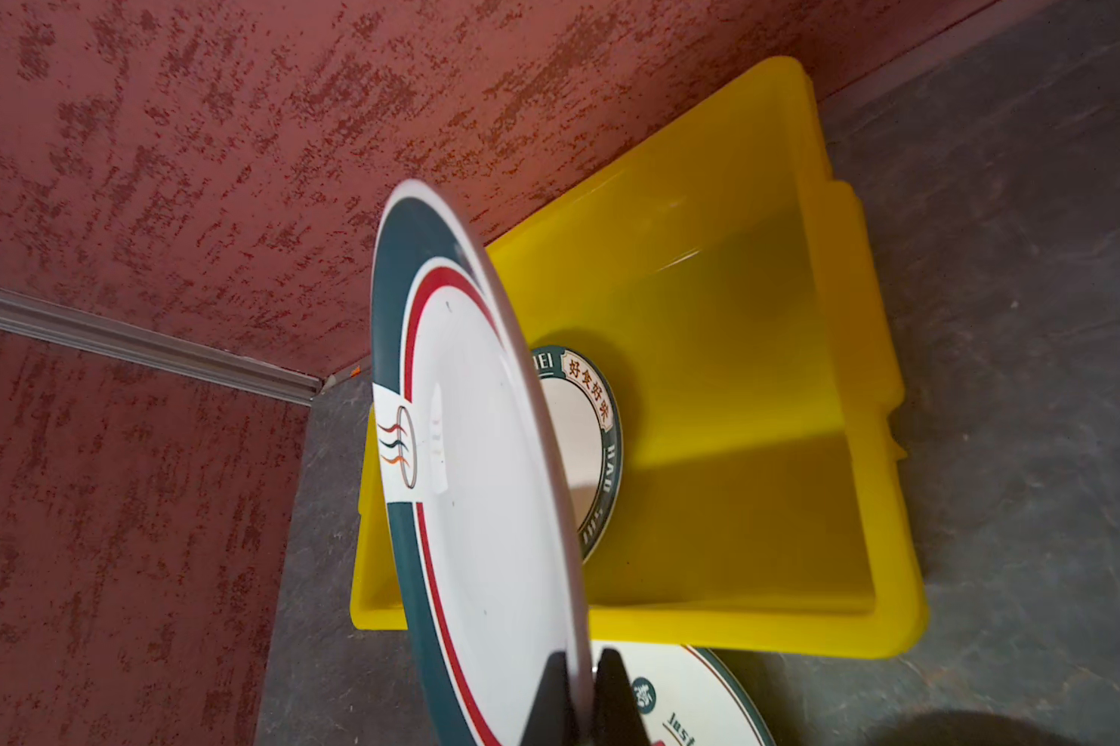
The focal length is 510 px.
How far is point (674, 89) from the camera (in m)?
0.339
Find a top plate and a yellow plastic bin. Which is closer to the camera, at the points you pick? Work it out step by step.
Top plate: at (475, 493), depth ~ 17.0 cm
Yellow plastic bin: at (697, 269), depth ~ 35.3 cm
Comparison: 17.0 < 35.3
Closer: top plate
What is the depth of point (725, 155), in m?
0.276
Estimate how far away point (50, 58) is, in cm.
31.6
